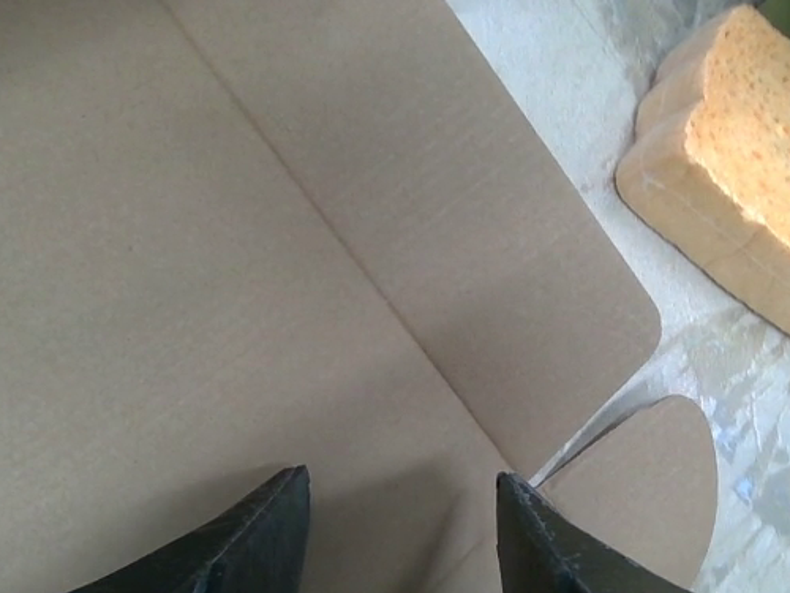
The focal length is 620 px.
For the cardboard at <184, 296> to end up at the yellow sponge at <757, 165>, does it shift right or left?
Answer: right
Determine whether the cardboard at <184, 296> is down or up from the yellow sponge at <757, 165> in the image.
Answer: down
